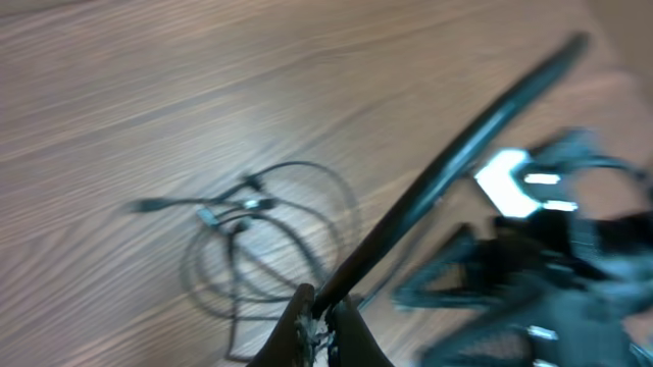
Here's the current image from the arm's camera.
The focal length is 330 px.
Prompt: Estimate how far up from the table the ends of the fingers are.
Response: The drop is 0.317 m.

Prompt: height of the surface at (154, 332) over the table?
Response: Its height is 0.000 m.

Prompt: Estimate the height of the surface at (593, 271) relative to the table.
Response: It's 0.282 m up.

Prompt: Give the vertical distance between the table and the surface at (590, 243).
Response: Its height is 0.272 m.

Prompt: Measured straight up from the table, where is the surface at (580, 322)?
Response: It's 0.285 m up.

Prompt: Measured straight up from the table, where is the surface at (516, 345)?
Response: Its height is 0.260 m.

